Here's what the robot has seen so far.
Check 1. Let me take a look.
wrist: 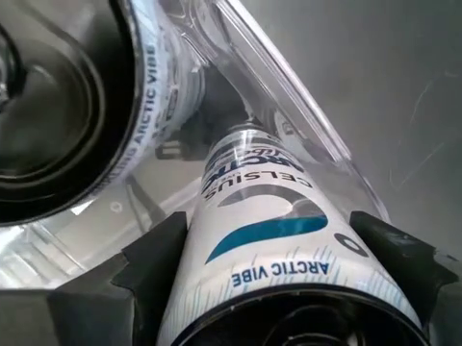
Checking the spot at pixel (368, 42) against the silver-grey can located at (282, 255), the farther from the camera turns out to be the spot at pixel (368, 42).
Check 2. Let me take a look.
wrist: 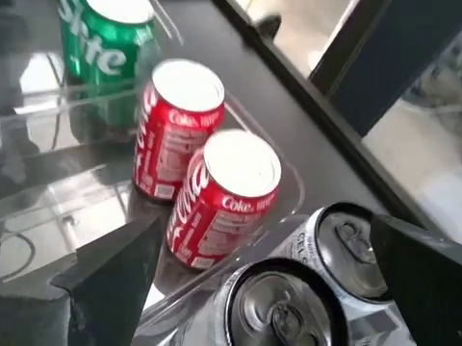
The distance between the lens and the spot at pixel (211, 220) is 219 mm.
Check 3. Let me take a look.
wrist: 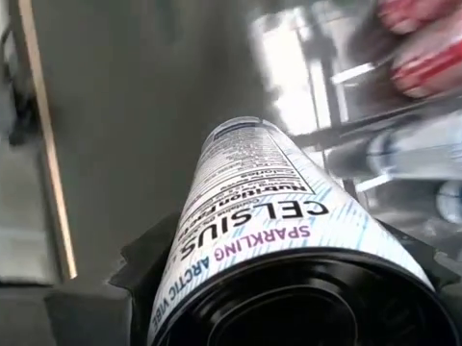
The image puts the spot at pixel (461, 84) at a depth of 295 mm.
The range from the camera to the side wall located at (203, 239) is 70 mm.
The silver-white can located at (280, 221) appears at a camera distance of 67 mm.
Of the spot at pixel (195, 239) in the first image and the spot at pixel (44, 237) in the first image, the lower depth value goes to the spot at pixel (195, 239) in the first image.
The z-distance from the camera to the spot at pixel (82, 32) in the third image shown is 372 mm.
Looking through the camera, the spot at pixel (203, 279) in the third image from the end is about 61 mm away.
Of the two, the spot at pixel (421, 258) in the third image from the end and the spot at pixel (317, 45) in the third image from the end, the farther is the spot at pixel (317, 45) in the third image from the end.
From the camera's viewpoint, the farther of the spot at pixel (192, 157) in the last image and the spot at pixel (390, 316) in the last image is the spot at pixel (192, 157) in the last image.
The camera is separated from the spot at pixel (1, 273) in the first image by 224 mm.
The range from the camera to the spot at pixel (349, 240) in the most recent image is 62 mm.
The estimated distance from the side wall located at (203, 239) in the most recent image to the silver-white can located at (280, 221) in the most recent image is 18 mm.
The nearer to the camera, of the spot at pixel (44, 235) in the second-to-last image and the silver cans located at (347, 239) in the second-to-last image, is the silver cans located at (347, 239) in the second-to-last image.
